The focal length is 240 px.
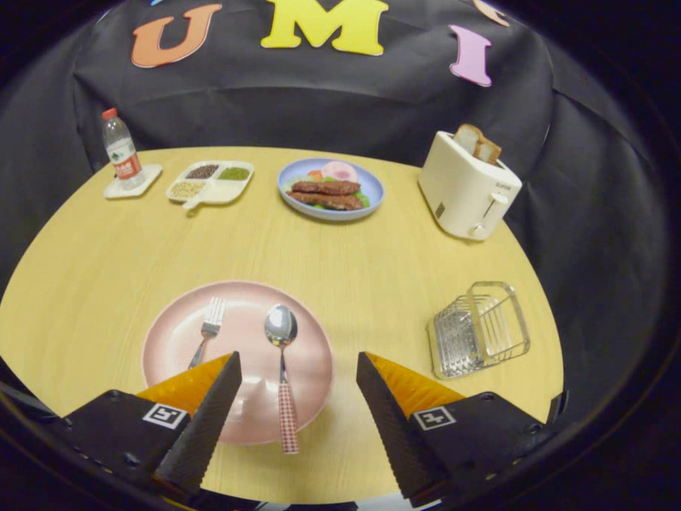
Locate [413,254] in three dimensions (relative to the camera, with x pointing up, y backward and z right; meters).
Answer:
(0.001, -0.386, 0.120)

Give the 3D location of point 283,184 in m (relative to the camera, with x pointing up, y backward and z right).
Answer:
(0.152, -0.427, -0.103)

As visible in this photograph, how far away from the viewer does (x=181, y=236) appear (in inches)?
12.59

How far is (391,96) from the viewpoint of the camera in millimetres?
545

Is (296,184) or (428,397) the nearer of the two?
(428,397)

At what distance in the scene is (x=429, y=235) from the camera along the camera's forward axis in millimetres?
429

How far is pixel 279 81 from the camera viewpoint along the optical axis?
1.579ft

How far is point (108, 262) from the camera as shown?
0.25m

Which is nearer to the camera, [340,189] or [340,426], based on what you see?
[340,426]

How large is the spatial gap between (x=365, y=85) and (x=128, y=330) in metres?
0.81

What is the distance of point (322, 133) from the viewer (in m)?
0.63

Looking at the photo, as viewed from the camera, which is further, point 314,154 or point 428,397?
point 314,154

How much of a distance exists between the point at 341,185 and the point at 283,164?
0.19 metres

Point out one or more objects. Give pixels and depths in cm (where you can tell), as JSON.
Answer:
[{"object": "water bottle", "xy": [121, 151]}, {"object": "white toaster", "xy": [468, 192], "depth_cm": 36.2}, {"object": "divided snack tray", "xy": [209, 181], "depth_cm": 39.9}, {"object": "round wooden desk", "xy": [121, 257], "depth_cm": 26.5}, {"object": "pink plate", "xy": [173, 348], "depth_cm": 20.0}]

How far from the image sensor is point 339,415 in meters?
0.20

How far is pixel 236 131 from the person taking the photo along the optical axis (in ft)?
1.93

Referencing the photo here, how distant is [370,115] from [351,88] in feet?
0.36

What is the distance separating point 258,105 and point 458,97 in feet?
2.03
